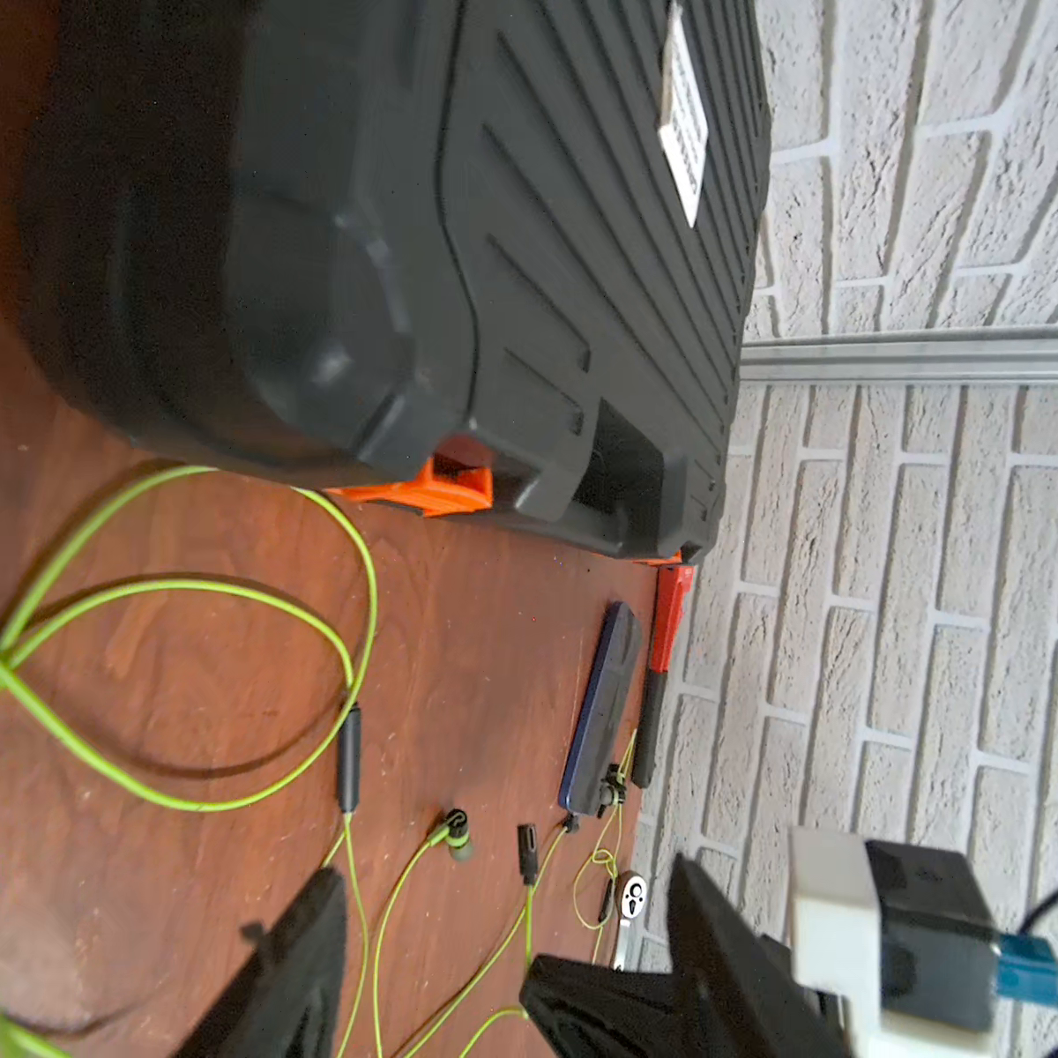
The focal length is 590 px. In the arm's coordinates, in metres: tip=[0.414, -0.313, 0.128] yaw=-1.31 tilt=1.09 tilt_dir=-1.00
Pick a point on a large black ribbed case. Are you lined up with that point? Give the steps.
Large black ribbed case: at (459, 228)
Where the gripper would land if it went straight down: (127, 720)
Gap right in the picture ≈ 0.030 m
Gap up in the picture ≈ 0.102 m
Picture right, in the arm's axes = (cos(yaw), sin(yaw)) = (cos(-1.31), sin(-1.31)) = (0.258, -0.966)
Picture up, in the arm's axes = (-sin(yaw), cos(yaw)) = (0.966, 0.258)
Move = gap right · picture right + gap up · picture up = 0.030 · (0.258, -0.966) + 0.102 · (0.966, 0.258) = (0.106, -0.003) m
Target = tip + move = (0.414, -0.313) + (0.106, -0.003) = (0.520, -0.316) m
Length of the move = √(0.106² + (-0.003)²) = 0.106 m
Lined up (within 0.02 m)? 0.106 ≥ 0.02, so no
